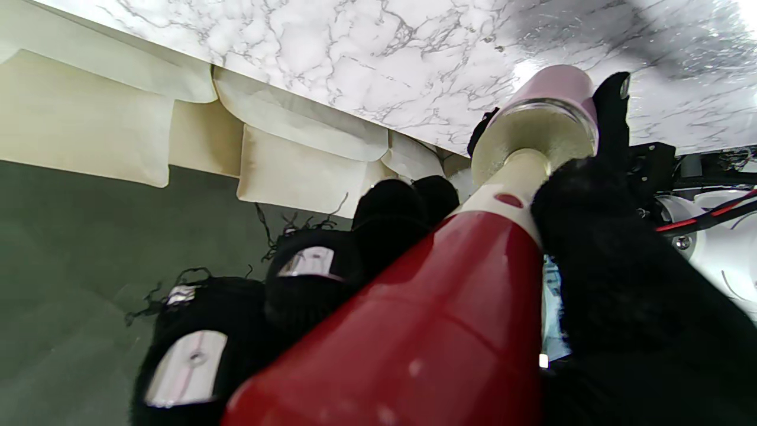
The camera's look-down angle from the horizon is 6°.
